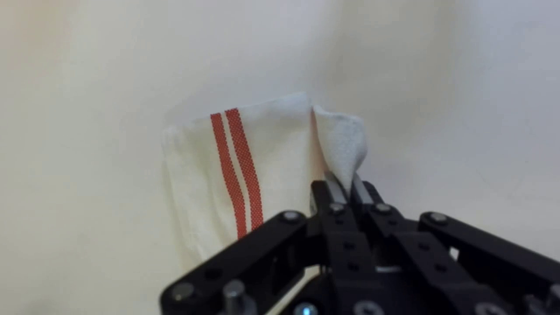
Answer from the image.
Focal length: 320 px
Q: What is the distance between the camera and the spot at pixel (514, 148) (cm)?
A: Maybe 22.4 cm.
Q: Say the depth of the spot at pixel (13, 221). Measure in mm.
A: Approximately 352 mm.
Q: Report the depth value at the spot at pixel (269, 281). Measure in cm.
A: Around 10.6 cm.
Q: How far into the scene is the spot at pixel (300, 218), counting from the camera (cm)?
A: Its depth is about 12.0 cm.
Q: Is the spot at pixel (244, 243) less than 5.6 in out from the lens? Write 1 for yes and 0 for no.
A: 1
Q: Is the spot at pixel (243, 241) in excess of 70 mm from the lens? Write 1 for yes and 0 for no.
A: 1
